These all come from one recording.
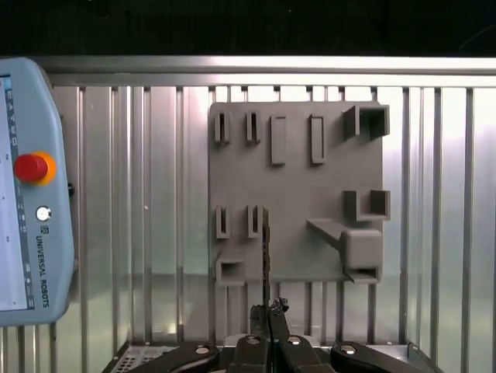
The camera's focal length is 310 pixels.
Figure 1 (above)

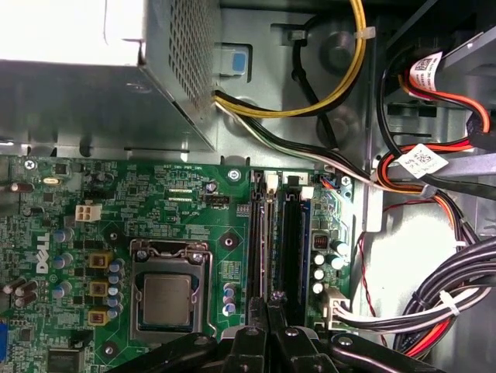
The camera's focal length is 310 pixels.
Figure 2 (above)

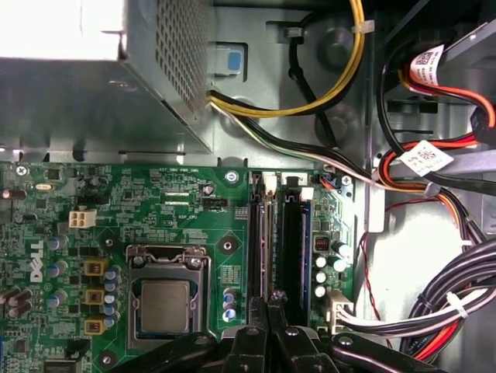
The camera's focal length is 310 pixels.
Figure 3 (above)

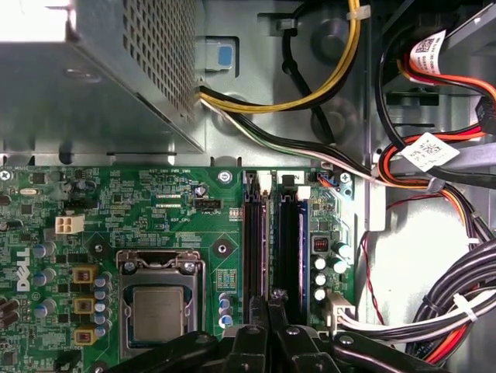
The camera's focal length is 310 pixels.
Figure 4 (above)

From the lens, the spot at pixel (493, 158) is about 10 centimetres away.
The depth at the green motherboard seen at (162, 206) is 19 centimetres.
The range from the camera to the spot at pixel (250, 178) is 18 centimetres.
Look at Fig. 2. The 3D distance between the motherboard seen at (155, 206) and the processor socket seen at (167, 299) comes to 6 centimetres.
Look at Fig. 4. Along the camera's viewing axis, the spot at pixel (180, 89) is 12 centimetres out.
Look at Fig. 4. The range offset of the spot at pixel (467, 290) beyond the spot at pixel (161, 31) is 5 centimetres.
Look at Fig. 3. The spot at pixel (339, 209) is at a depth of 20 centimetres.
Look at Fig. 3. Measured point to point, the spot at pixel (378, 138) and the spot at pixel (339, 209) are 5 centimetres apart.
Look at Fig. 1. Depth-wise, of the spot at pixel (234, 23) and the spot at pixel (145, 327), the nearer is the spot at pixel (145, 327).
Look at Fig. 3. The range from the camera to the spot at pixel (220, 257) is 20 centimetres.
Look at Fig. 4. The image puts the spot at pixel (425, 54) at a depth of 13 centimetres.
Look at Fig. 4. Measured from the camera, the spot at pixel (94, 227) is 19 centimetres away.
